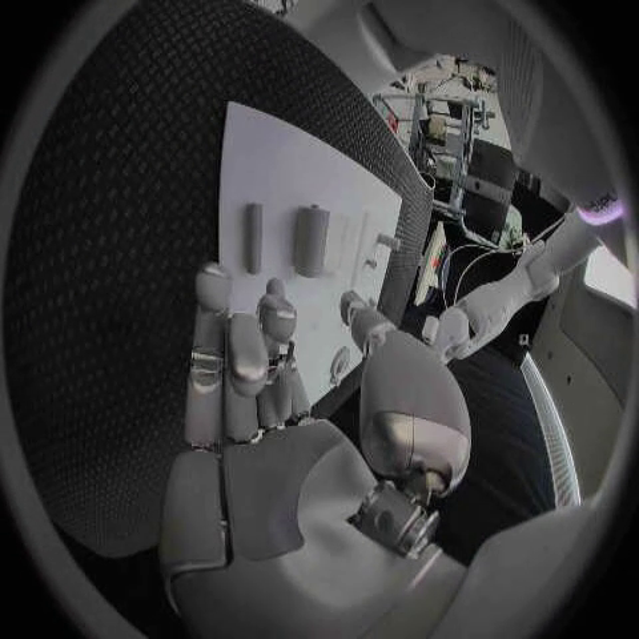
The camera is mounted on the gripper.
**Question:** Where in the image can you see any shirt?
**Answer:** Not in the image

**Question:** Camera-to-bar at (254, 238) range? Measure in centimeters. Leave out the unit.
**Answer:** 14.0

